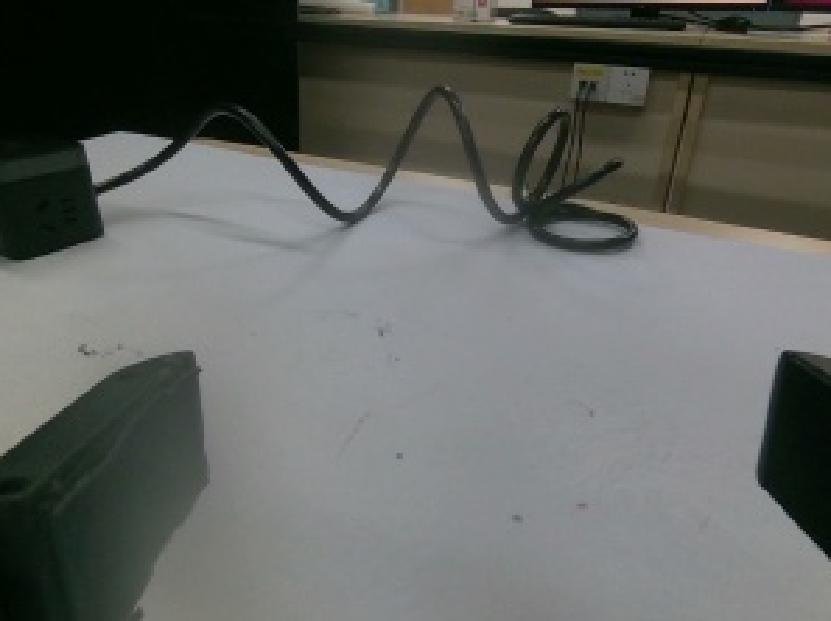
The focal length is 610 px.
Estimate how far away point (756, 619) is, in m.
0.158
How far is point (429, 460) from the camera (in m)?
0.210
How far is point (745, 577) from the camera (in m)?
0.169
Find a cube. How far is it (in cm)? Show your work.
Location: (23, 197)
Edges: (7, 140), (45, 254)
Size in pixels = sqrt((45 - 7)**2 + (254 - 140)**2) = 120 px
Real size ~ 6.5 cm
Distance from the camera = focal length * real size / size in pixels = 610 * 6.5 / 120 = 33.0 cm
